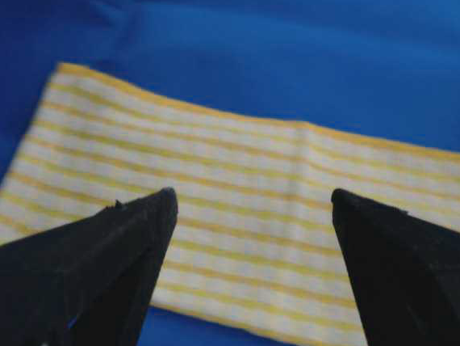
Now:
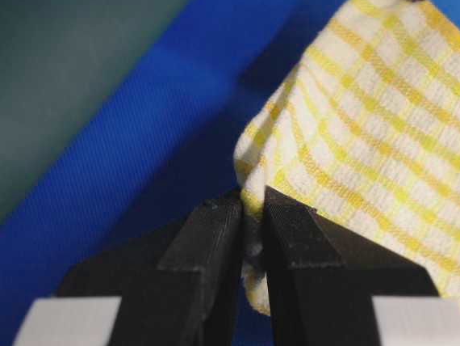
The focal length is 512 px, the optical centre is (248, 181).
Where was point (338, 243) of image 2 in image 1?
on the gripper
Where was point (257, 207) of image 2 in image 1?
out of view
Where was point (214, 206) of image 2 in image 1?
on the gripper
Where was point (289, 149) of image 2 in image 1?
out of view
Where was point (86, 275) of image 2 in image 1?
on the gripper
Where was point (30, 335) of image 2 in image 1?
out of view
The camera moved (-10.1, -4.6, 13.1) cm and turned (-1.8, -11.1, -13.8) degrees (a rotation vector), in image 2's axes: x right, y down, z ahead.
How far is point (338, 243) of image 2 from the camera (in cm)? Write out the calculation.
In image 1: it moves with the camera, so can't triangulate
Depth ≈ 9.3 cm
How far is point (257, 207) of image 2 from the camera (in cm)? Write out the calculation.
In image 1: out of view, so can't triangulate
Depth ≈ 14.0 cm
